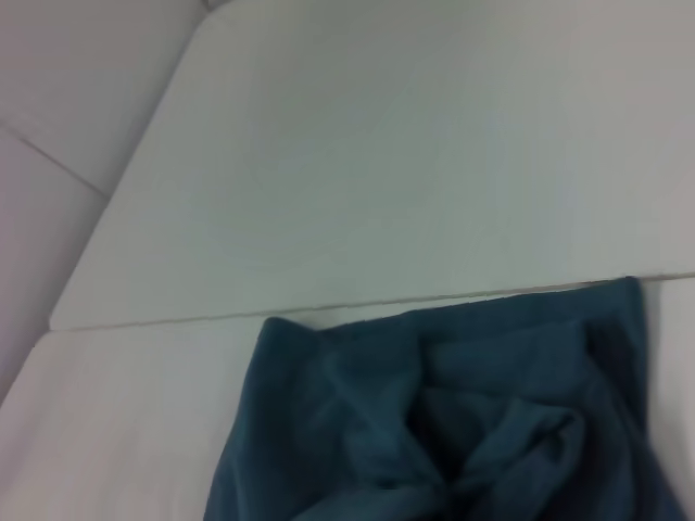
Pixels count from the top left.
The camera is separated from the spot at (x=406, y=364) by 42.8 cm.
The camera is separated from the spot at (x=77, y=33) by 95.4 cm.
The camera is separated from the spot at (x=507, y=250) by 45.9 cm.
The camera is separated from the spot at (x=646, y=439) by 33.2 cm.
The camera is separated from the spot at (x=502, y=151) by 51.4 cm.
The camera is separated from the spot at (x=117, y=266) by 82.6 cm.
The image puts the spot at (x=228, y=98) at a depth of 90.0 cm.
